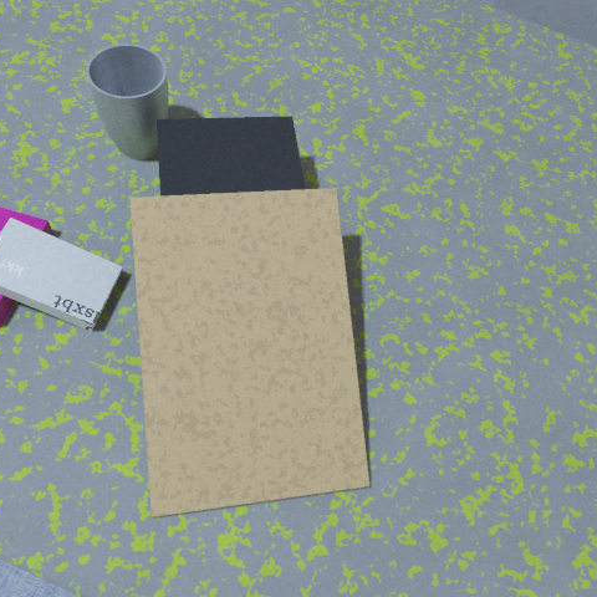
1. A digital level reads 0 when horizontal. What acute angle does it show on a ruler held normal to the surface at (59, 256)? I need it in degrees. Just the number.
73
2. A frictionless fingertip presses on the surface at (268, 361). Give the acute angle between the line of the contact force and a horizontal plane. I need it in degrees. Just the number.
70
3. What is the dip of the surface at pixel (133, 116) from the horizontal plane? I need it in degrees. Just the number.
88
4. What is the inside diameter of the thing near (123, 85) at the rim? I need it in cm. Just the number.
4.8
